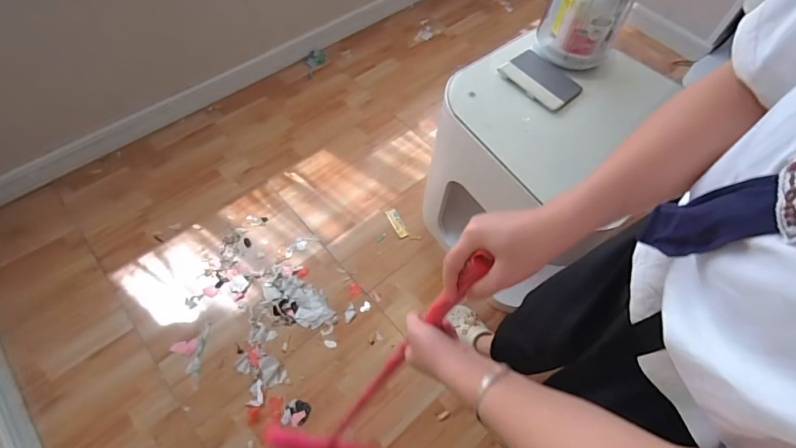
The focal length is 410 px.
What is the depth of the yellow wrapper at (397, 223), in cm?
146.8
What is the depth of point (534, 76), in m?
1.032
